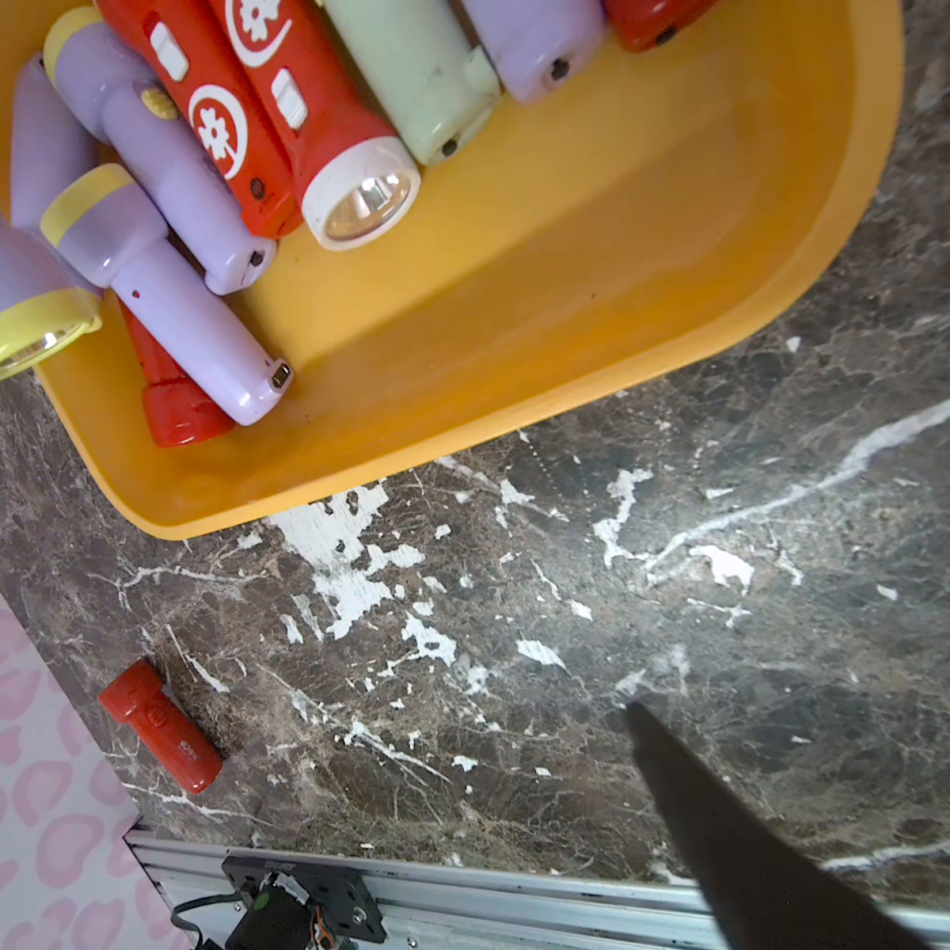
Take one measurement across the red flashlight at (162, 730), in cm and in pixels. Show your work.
Actual size ≈ 11.2 cm
Edges: (120, 675), (205, 788)
Size in the image = sqrt((205 - 120)^2 + (788 - 675)^2) = 141 px
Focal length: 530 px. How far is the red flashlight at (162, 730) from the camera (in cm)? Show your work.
Distance from the camera = focal length * actual size / size in the image = 530 * 11.2 / 141 = 42.1 cm
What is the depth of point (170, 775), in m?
0.48
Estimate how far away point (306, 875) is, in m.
0.42
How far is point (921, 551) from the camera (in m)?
0.19
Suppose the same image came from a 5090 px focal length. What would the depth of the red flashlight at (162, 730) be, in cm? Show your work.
Distance from the camera = focal length * actual size / size in the image = 5090 * 11.2 / 141 = 404.3 cm
